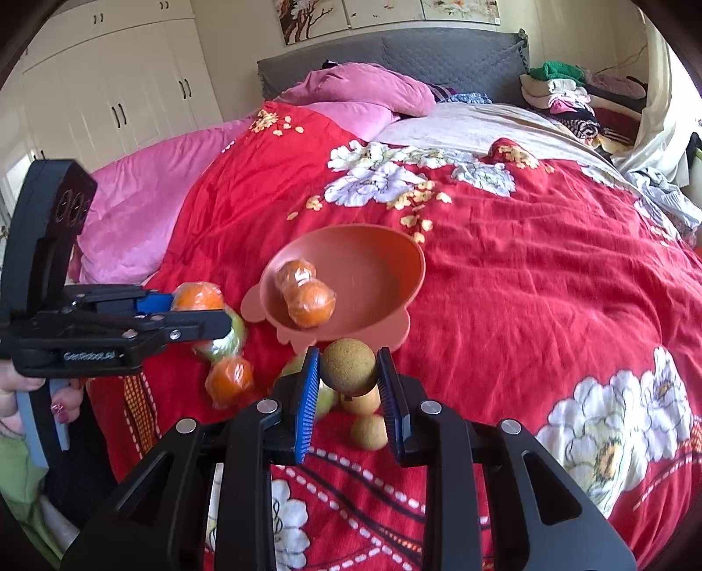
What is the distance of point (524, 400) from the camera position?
0.424 ft

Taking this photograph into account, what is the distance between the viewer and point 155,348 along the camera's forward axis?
104 mm

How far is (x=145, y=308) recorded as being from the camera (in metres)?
0.153

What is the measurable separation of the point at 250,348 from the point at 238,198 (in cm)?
29.1

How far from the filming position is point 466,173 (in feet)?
1.162

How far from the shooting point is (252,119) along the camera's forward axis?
1.582 ft

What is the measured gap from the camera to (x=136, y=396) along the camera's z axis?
0.618 feet

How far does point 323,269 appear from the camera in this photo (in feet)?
0.881

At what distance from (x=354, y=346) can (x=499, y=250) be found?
19.5cm

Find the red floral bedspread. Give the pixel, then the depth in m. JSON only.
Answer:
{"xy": [549, 281], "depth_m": 0.192}

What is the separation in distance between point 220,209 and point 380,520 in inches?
17.40

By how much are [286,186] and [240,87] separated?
240.2cm

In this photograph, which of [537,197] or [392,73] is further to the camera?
[392,73]

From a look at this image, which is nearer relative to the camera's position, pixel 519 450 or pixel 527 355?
pixel 519 450

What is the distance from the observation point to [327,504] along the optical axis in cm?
12.1

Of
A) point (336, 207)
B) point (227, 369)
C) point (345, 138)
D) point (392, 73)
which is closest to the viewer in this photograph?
point (227, 369)

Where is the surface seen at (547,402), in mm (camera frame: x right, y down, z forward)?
(124, 70, 121)

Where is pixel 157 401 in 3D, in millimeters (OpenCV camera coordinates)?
(-173, 102, 184)
